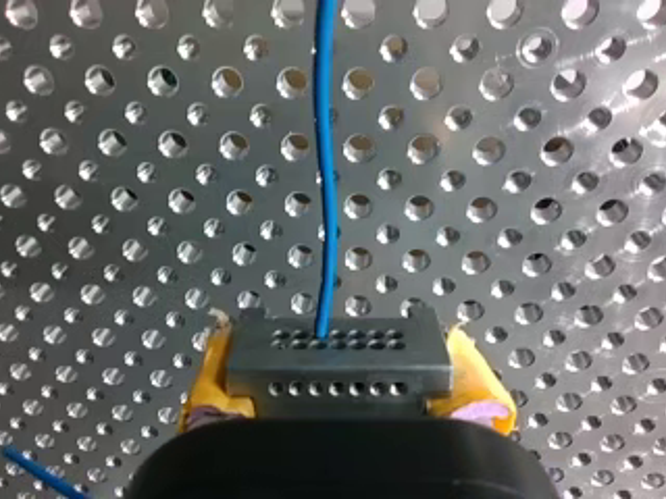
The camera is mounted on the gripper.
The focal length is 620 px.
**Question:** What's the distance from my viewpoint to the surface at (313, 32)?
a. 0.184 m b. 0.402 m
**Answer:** a

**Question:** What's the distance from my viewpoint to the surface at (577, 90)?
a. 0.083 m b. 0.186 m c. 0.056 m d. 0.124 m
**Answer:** b

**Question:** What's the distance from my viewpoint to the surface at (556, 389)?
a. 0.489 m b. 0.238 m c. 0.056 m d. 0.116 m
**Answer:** b

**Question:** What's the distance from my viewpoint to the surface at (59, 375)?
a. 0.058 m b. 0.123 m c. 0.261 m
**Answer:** c

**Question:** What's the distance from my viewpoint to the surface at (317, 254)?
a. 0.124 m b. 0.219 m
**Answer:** b

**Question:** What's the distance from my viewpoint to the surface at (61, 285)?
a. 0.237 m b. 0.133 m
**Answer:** a

